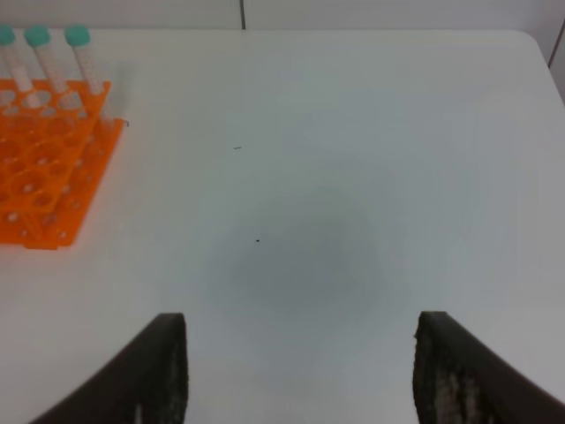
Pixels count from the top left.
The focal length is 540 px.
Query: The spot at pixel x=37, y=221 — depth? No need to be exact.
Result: 17 inches
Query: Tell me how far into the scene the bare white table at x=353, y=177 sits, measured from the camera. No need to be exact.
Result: 20 inches
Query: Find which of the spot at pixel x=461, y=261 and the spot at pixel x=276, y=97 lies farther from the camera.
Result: the spot at pixel x=276, y=97
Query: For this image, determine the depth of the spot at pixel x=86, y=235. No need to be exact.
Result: 18 inches
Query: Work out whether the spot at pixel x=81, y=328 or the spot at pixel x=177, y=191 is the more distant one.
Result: the spot at pixel x=177, y=191
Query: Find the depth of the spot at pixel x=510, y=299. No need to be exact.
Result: 17 inches
